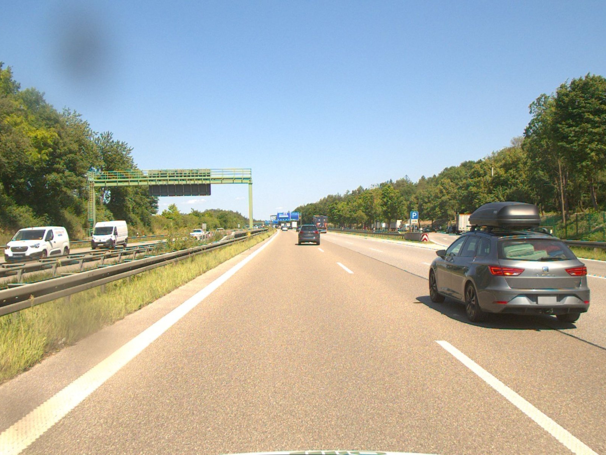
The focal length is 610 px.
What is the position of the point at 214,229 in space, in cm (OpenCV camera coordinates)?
(-694, 19, 4824)

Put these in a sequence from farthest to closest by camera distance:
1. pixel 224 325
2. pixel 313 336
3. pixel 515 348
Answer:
pixel 224 325 > pixel 313 336 > pixel 515 348

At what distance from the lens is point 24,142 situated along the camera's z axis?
56480mm

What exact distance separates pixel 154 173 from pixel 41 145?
57.3ft

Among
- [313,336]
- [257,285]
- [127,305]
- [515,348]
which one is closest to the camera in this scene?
[515,348]

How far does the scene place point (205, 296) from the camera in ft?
46.3

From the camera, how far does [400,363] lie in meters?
7.25

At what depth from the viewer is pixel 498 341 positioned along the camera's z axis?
855 centimetres

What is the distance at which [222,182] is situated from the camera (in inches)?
3111

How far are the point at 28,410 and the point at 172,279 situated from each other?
9.98 m

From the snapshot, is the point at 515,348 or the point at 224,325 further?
the point at 224,325

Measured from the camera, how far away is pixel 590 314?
7793 mm

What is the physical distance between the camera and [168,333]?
29.9 ft

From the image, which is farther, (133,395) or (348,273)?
(348,273)

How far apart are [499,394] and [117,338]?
17.7ft

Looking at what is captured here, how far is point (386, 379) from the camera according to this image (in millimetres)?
6472

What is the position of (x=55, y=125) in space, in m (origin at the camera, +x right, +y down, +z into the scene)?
(-27.84, -10.87, 68.71)

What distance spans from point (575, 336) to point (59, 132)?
225ft

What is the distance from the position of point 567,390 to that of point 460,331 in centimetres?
343

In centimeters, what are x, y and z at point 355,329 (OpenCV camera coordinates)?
(82, 152, 963)

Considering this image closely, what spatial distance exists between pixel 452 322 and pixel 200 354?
15.2 feet

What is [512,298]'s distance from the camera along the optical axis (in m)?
8.24

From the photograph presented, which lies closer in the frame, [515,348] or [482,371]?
[482,371]
